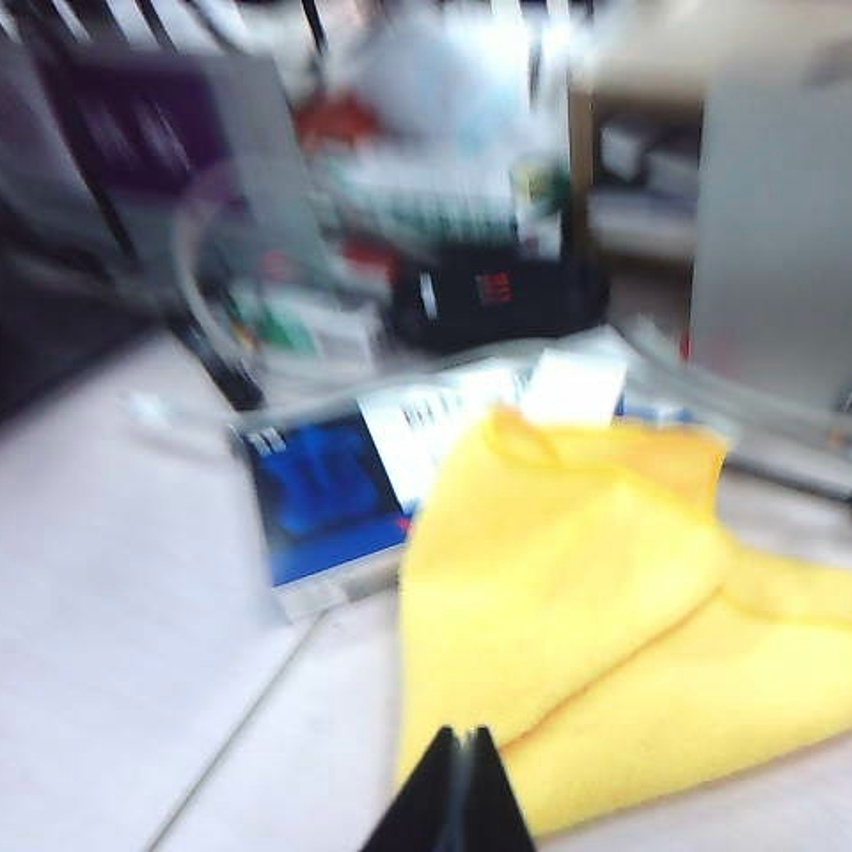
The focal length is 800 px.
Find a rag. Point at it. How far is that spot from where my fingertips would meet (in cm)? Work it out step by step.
Where the fingertips would meet: pixel (461, 737), depth ≈ 9.6 cm
Rag: pixel (634, 622), depth ≈ 26.7 cm
Ahead = object depth - fingertip depth = 26.7 - 9.6 = 17.1 cm
Right of the fingertips ≈ 4.1 cm
Down from the fingertips ≈ 2.9 cm
Distance = √(ahead² + right² + down²) = √(17.1² + 4.1² + 2.9²) = 17.8 cm
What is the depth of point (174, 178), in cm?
42.2
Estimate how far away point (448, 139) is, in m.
0.472
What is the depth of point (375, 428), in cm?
36.3
